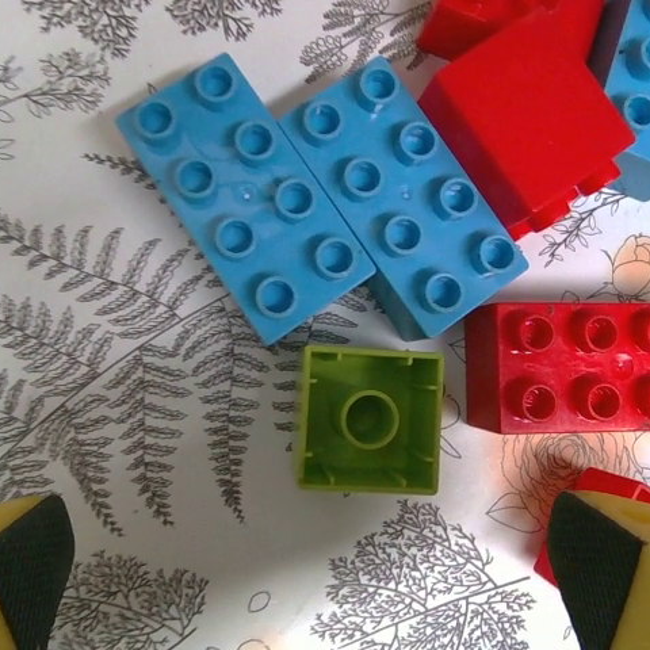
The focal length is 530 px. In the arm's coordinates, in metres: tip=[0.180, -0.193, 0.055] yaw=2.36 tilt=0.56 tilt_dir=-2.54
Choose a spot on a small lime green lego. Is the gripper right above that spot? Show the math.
Small lime green lego: pixel (371, 419)
Spot straight below the gripper: (287, 475)
Error right in the image: about 0.020 m
Error up in the image: about 0.015 m
Image right, in the arm's axes = (cos(yaw), sin(yaw)) = (cos(2.36), sin(2.36)) = (-0.710, 0.704)
Image up, in the arm's axes = (-sin(yaw), cos(yaw)) = (-0.704, -0.710)
Move = error right * image right + error up * image up = 0.020 * (-0.710, 0.704) + 0.015 * (-0.704, -0.710) = (-0.025, 0.003) m
New position = tip + move = (0.180, -0.193) + (-0.025, 0.003) = (0.155, -0.190) m
Length of the move = sqrt((-0.025)^2 + 0.003^2) = 0.025 m
Lined up (within 0.02 m)? 0.025 >= 0.02, so no
